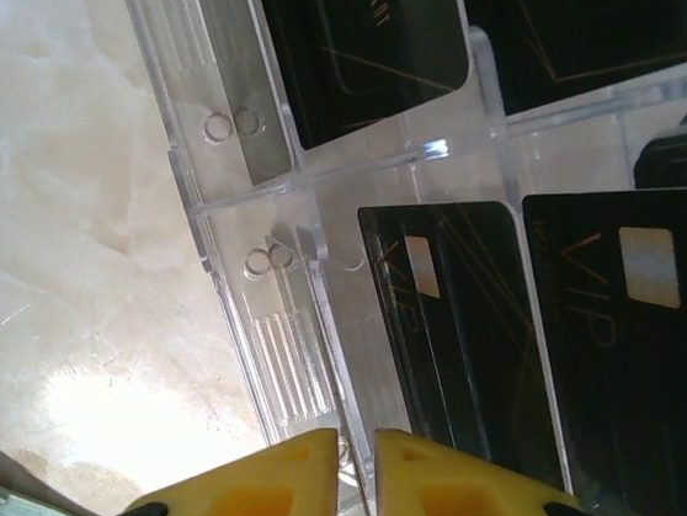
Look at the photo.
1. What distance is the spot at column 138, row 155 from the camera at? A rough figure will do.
13 centimeters
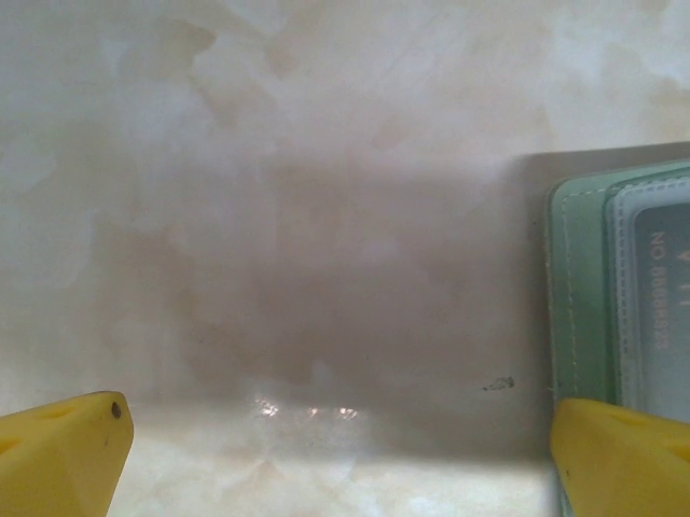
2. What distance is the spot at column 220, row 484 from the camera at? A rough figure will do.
11 centimeters
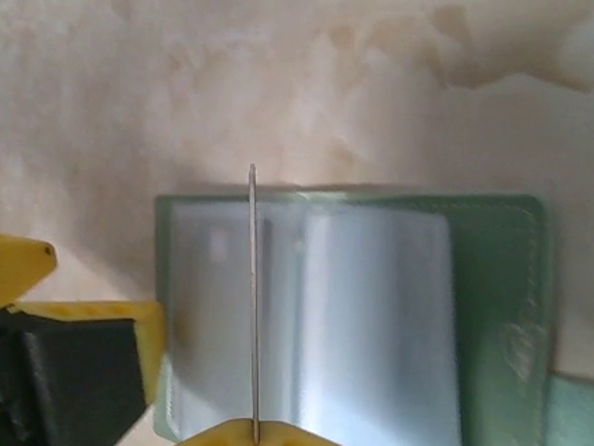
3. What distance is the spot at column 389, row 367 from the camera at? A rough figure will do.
16 centimeters
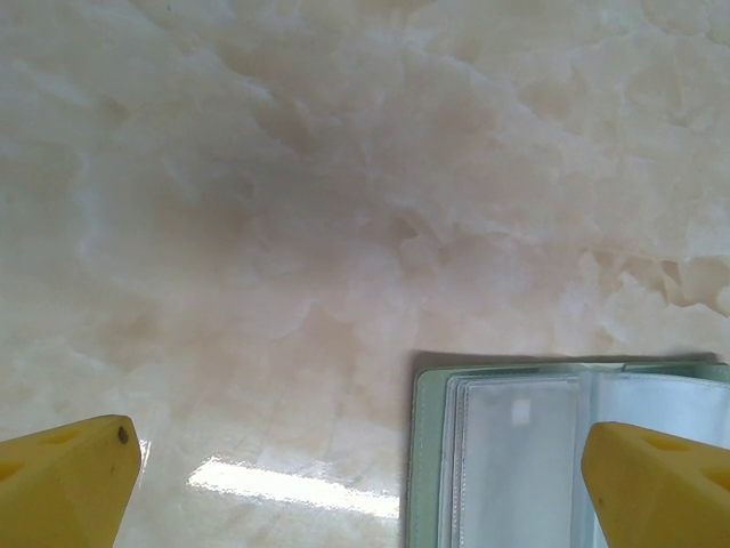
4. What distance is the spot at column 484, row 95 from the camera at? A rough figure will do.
19 centimeters
